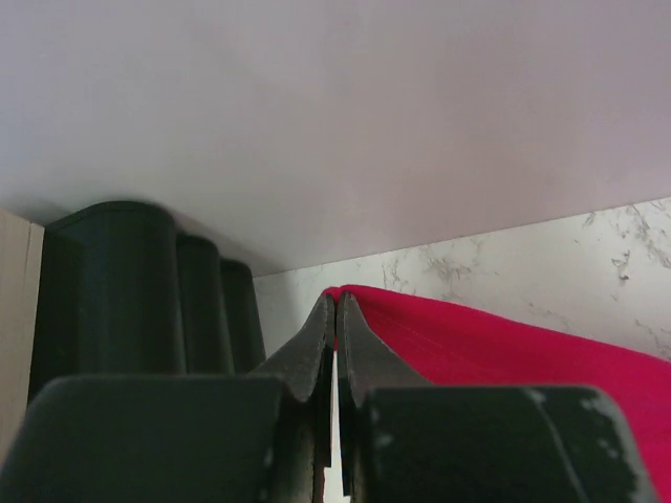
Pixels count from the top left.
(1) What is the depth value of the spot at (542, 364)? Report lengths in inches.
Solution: Maybe 9.9 inches.
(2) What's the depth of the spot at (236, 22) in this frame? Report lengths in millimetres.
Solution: Looks like 166 millimetres.
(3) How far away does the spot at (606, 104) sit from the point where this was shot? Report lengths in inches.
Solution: Its depth is about 9.0 inches.
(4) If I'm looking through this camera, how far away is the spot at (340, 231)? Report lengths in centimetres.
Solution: It's about 34.7 centimetres away.
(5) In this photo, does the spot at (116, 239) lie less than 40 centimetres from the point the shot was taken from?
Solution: Yes
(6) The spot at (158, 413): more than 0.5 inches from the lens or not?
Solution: Yes
